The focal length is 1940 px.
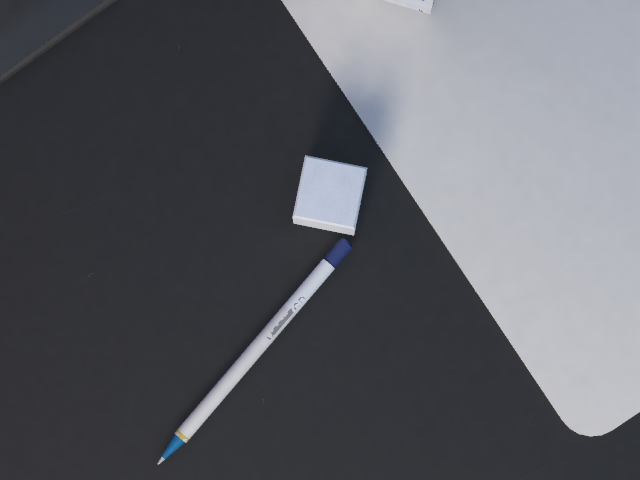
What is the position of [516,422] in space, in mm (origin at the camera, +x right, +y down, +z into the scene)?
(89, 83, 884)

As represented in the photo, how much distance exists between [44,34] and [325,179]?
0.486 feet

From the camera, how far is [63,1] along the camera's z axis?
89.5 cm

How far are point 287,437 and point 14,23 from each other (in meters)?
0.23

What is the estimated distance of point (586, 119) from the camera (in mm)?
896

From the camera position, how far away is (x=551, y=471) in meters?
0.88

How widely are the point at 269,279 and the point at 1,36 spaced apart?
0.17 m

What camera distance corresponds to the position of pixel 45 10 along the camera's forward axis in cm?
89.5

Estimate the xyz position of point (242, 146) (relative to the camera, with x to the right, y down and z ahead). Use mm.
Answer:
(-36, -43, 897)

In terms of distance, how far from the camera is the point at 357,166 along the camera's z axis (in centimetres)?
86.8

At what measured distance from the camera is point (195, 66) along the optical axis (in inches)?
35.46

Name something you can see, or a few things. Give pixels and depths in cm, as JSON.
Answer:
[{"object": "cube", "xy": [329, 195], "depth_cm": 86.6}]

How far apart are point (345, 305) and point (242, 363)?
54 millimetres

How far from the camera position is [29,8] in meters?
0.90

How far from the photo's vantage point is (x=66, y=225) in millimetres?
894
